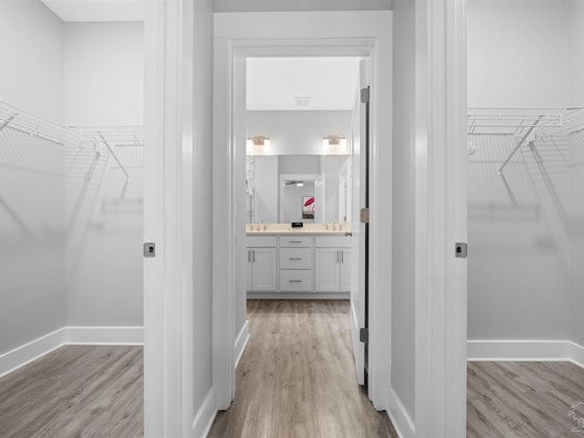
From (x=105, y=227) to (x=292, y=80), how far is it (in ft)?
7.91

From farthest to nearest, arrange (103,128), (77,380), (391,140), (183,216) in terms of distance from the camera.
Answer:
(103,128), (77,380), (391,140), (183,216)

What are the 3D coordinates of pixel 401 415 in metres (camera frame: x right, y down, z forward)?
(0.50, 0.90, 1.65)

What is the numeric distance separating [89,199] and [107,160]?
348 millimetres

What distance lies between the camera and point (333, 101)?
457cm

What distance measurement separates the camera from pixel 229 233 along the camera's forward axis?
6.47 ft

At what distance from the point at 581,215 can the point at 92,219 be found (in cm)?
367

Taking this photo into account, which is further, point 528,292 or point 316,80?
point 316,80

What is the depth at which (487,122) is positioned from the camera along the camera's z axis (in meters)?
2.63

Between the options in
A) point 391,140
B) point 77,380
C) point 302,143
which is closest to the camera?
point 391,140

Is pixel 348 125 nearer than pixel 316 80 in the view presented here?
No

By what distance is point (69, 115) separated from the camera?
2997 millimetres

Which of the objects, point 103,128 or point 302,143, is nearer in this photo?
point 103,128

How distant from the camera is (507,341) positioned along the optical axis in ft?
8.56

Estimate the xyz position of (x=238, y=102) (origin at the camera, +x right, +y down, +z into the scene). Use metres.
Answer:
(-0.37, -0.81, 2.51)

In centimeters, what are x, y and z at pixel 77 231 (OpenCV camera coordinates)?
(-175, 10, 298)

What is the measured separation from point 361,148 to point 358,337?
3.83 feet

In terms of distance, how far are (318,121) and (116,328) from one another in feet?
11.4

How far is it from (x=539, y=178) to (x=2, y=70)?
3.76 metres

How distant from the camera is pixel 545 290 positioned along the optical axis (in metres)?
2.59

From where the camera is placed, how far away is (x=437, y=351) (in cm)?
134

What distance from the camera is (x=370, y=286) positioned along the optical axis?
2017mm

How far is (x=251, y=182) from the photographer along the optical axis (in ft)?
16.4
